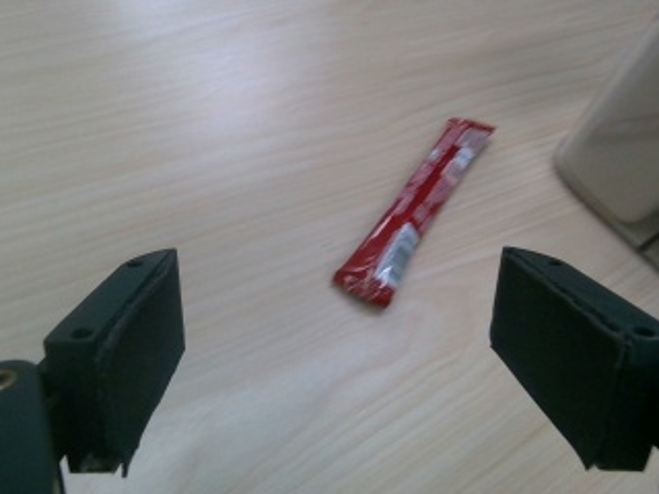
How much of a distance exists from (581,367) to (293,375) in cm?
11.7

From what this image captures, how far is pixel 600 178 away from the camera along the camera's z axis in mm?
251

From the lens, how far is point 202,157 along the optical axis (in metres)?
0.231

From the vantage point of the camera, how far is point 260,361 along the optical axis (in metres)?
0.175

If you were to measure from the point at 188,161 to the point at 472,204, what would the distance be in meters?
0.154

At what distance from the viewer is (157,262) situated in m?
0.087

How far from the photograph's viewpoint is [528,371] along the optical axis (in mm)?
91

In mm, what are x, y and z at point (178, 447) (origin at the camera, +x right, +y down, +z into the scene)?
(-53, 70, 151)

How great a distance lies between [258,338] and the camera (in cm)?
18.0

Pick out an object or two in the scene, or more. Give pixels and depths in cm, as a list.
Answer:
- sachet [412, 210]: 22.5 cm

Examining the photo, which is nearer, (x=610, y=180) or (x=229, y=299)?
(x=229, y=299)

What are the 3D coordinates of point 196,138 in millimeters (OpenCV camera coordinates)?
(-73, -59, 239)

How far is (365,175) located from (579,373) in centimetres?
18.1

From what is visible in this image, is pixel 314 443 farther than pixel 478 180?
No

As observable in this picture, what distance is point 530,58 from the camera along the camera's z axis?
0.357 meters

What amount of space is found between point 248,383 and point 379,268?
7.6 cm

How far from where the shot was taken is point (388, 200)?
23.9cm

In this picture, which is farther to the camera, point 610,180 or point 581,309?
point 610,180
